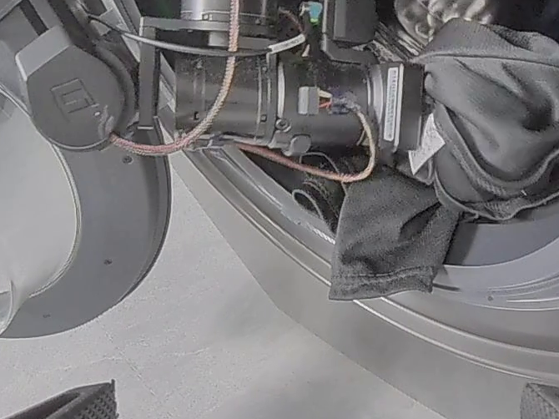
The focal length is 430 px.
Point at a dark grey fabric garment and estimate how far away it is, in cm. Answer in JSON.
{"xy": [392, 239], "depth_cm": 25.8}
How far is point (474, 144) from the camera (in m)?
0.23
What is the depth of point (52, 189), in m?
0.35
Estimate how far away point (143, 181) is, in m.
0.36
